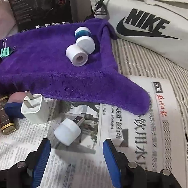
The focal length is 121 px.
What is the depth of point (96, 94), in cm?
14.7
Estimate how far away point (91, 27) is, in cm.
24.1
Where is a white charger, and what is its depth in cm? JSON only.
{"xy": [35, 111], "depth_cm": 13.2}
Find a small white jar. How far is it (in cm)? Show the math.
Position in the image: (67, 131)
Endpoints: (58, 140), (76, 123)
Size in pixels = √((76 - 58)² + (140 - 123)²) = 25 px
Physical size ≈ 2.6 cm
Depth = focal length · physical size / size in pixels = 121 · 2.6 / 25 = 12.6 cm
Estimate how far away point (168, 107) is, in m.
0.13
